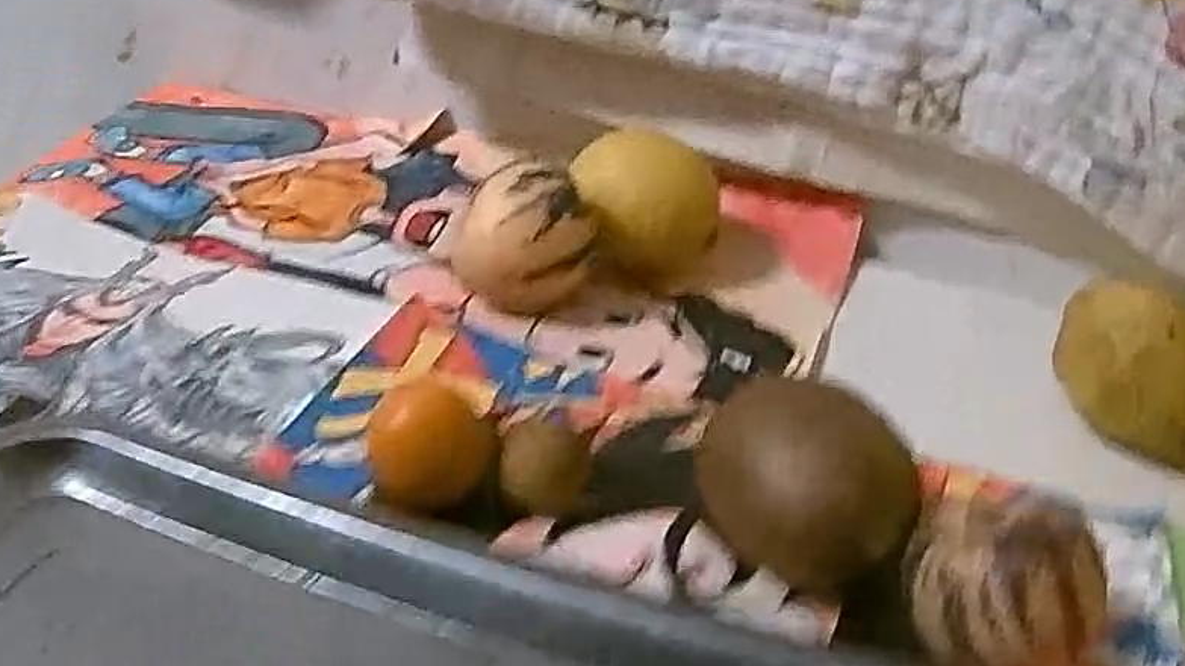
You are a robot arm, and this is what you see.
1. Excluding the object nearer the right edge of the view, which one remains, the brown kiwi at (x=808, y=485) or the orange at (x=430, y=444)?
the orange
2. As a shutter curtain closes across the frame starting from the right, which is hidden last, the brown kiwi or the orange at (x=430, y=444)?
the orange
3. Moving your eyes upward from the bottom of the picture, which do you hit first: the orange at (x=430, y=444) or the yellow round fruit at (x=648, y=191)?
the orange
